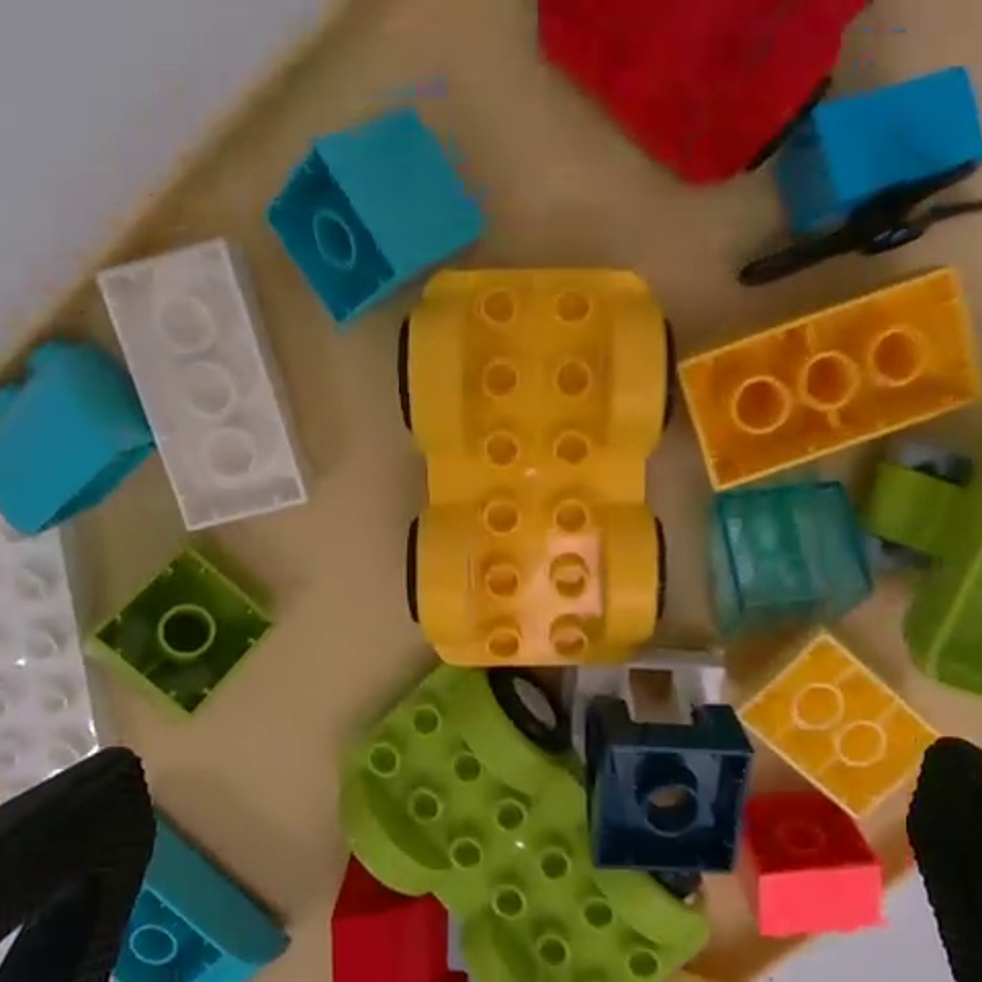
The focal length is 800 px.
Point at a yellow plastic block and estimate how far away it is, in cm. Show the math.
Location: (870, 367)
Edges: (696, 427), (971, 331)
Size in pixels = √((971 - 696)² + (427 - 331)²) = 291 px
Real size ≈ 6.5 cm
Depth = focal length · real size / size in pixels = 800 · 6.5 / 291 = 17.9 cm
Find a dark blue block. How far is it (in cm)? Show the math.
Location: (665, 782)
Edges: (588, 780), (743, 793)
Size in pixels = √((743 - 588)² + (793 - 780)²) = 156 px
Real size ≈ 3.5 cm
Depth = focal length · real size / size in pixels = 800 · 3.5 / 156 = 17.9 cm
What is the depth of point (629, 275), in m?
0.18
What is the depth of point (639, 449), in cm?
18.4
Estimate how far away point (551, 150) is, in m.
0.19
